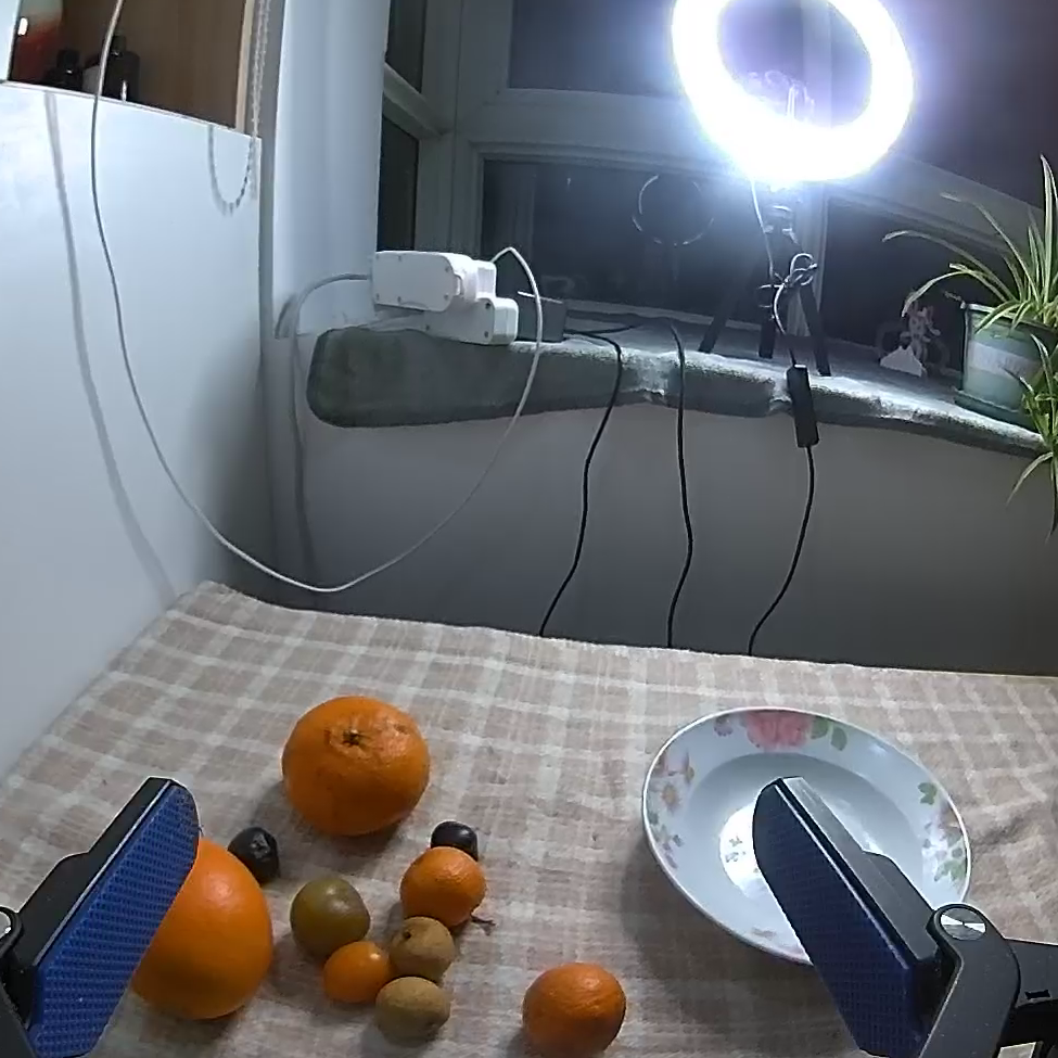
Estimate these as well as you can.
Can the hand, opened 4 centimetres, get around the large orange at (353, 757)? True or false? false
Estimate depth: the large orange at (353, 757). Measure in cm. It's roughly 29.6 centimetres from the lens.
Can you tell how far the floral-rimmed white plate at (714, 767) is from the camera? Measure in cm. 33.3 centimetres.
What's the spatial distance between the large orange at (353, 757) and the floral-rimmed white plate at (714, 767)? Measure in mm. I'd say 189 millimetres.
